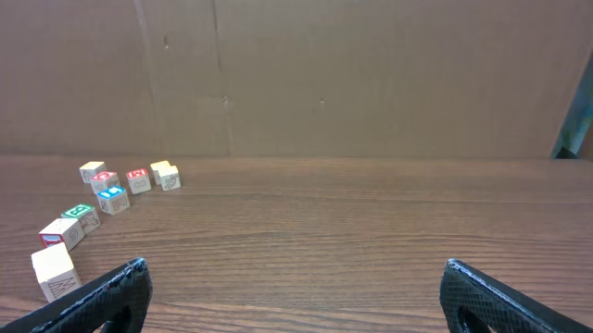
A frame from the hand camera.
<question>In photo terms, if a rope tied to the green block seen at (83, 208) is pulled leftwards, does the green block seen at (83, 208) move toward the centre or away from the centre?</question>
<answer>away from the centre</answer>
<question>If the image were displayed upside down on a monitor, which of the green block seen at (83, 208) or the wooden block seen at (58, 280) would a viewer see further down the screen?</question>
<answer>the green block</answer>
